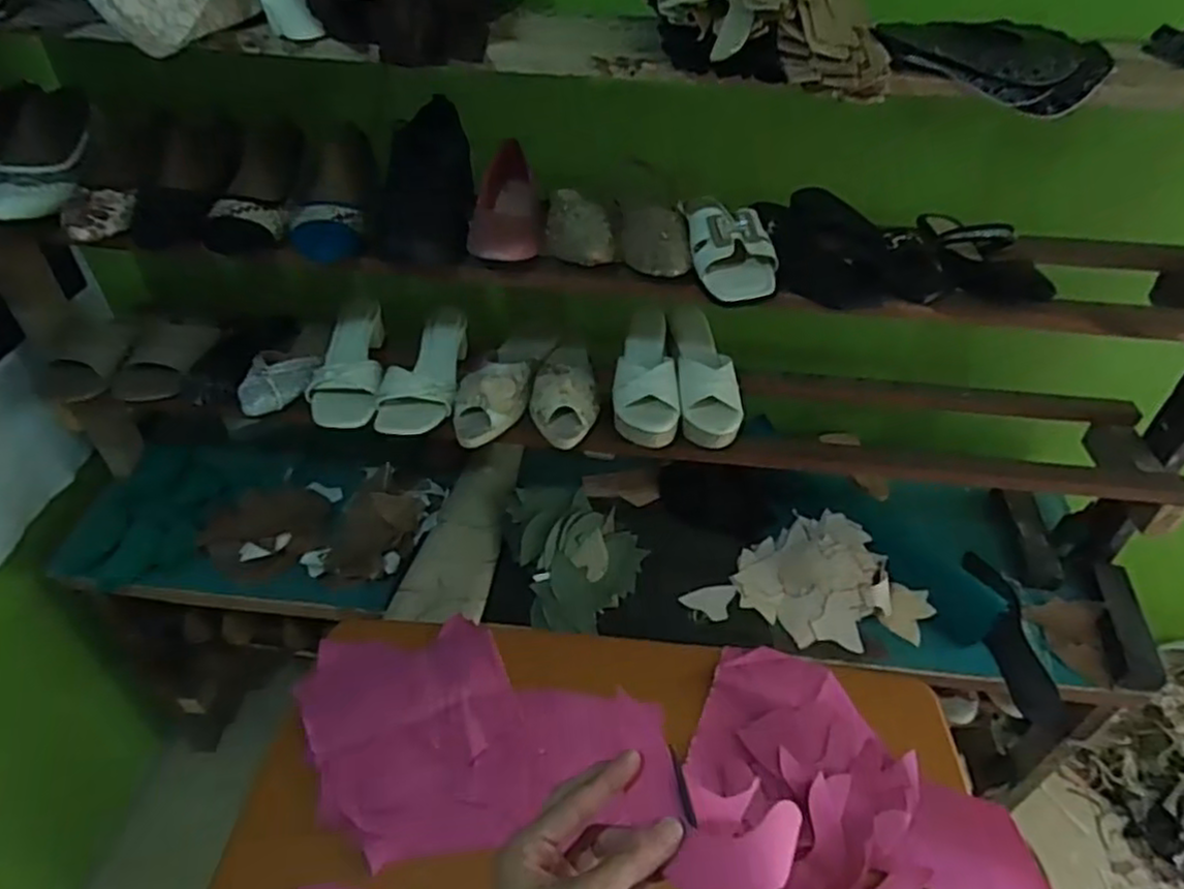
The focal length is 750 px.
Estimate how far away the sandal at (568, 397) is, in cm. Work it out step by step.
Edges: (565, 344), (565, 450)
Actual span across the view ≈ 14.2 cm
Apparent span = 450 - 344 = 106 px
Depth = focal length * actual span / apparent span = 750 * 14.2 / 106 = 100.5 cm
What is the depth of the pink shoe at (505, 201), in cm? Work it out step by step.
Edges: (508, 138), (508, 263)
Actual span across the view ≈ 14.3 cm
Apparent span = 263 - 138 = 125 px
Depth = focal length * actual span / apparent span = 750 * 14.3 / 125 = 85.8 cm
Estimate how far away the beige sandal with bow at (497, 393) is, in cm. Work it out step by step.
Edges: (521, 336), (469, 449)
Actual span across the view ≈ 16.7 cm
Apparent span = sqrt((521 - 469)^2 + (449 - 336)^2) = 124 px
Depth = focal length * actual span / apparent span = 750 * 16.7 / 124 = 101.0 cm
